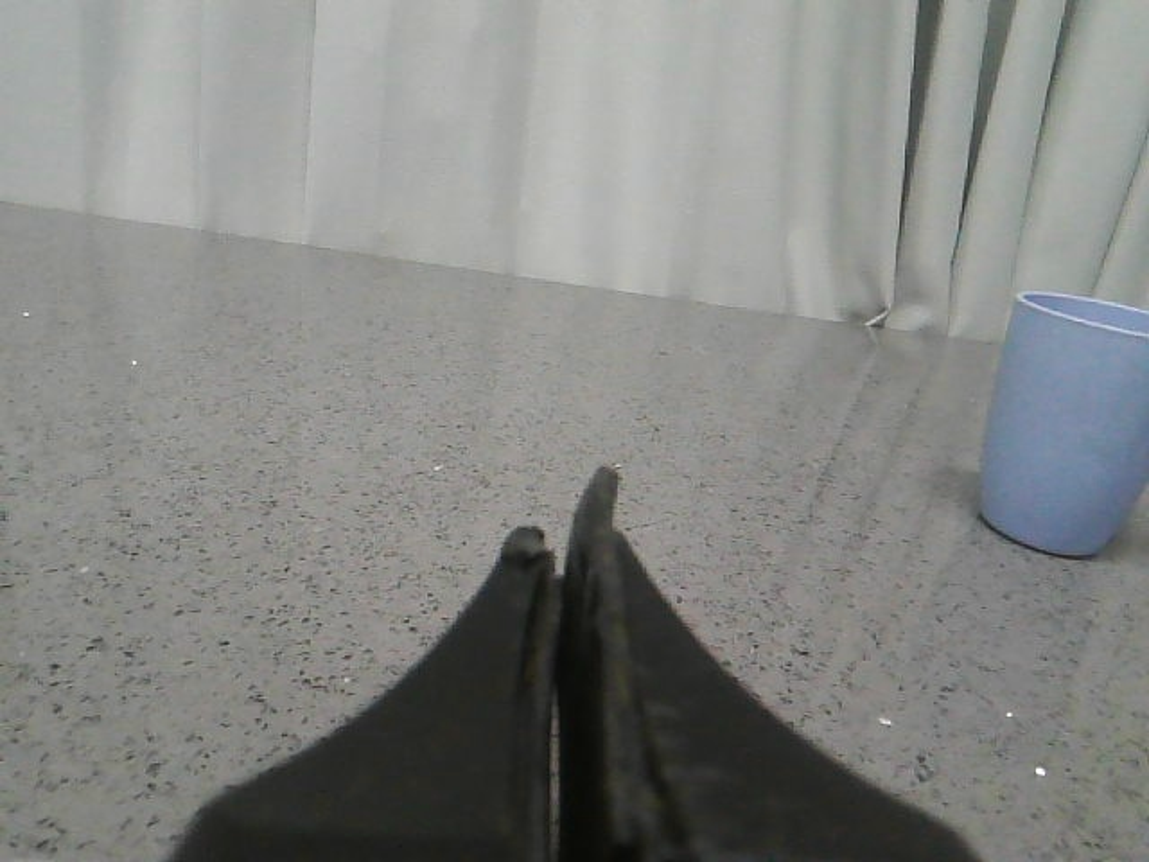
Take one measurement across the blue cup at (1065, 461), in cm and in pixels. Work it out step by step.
Real span ≈ 12.1 cm
Opposite edges: (1055, 554), (1084, 299)
Span in pixels = √((1084 - 1055)² + (554 - 299)²) = 257 px
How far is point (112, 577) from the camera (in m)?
0.280
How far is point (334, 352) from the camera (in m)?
0.519
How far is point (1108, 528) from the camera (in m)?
0.389
